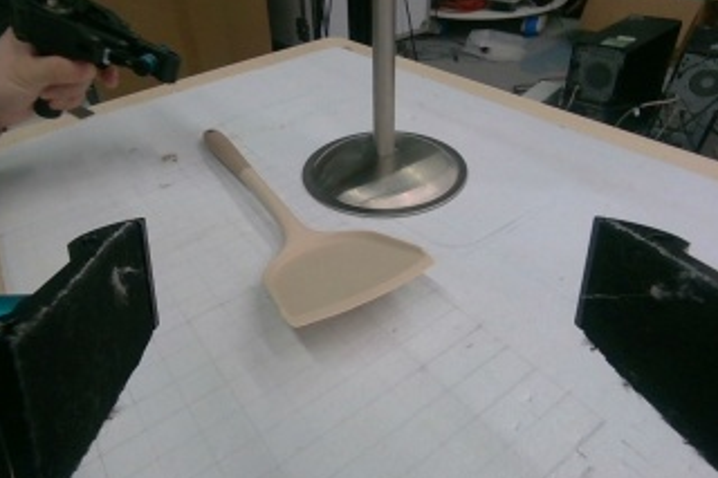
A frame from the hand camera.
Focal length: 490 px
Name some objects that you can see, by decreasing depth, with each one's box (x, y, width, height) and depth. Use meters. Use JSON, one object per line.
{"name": "black computer tower", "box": [561, 16, 121, 110], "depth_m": 1.483}
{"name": "beige spatula", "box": [204, 130, 229, 198], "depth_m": 0.313}

